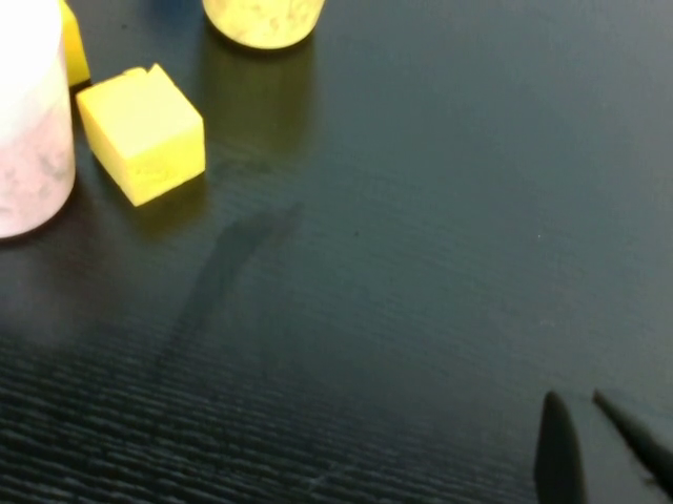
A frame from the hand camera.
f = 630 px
| 3D dist pixel (x=222, y=274) to pixel (x=105, y=385) | 2.6 inches. |
| 3D dist pixel (x=212, y=329) to pixel (x=628, y=158) | 9.8 inches. |
| 3D dist pixel (x=355, y=74) to pixel (x=224, y=70) | 2.8 inches. |
| depth of pixel (x=628, y=158) | 14.0 inches. |
| depth to pixel (x=355, y=74) | 13.6 inches. |
| distance from camera to pixel (x=563, y=218) | 12.9 inches. |
